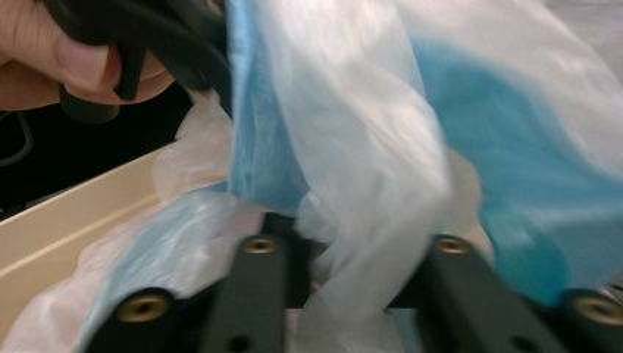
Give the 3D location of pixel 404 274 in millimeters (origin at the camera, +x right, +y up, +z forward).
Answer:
(22, -22, 73)

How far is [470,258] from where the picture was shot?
0.068 metres

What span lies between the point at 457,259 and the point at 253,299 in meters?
0.043

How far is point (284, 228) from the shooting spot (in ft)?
0.267

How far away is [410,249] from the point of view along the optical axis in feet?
0.230

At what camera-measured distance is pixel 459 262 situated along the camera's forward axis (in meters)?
0.066

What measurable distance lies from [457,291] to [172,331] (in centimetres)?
5.0

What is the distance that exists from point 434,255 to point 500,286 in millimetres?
13

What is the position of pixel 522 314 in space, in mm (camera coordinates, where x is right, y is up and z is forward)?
(36, -23, 53)

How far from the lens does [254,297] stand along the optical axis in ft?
0.186

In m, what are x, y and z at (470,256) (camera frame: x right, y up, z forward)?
(0.035, -0.017, 0.068)

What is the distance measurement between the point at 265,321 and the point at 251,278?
1.1 centimetres

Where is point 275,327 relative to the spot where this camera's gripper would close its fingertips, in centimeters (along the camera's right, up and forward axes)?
(-1.5, -1.6, -6.2)

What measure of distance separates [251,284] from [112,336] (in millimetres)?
23

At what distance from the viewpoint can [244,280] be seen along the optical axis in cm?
6.1

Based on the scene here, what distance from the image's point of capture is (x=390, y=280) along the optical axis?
72mm

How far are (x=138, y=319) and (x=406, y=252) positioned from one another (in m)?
0.054

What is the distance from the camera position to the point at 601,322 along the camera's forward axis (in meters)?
0.053

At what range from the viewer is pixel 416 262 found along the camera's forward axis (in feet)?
0.235
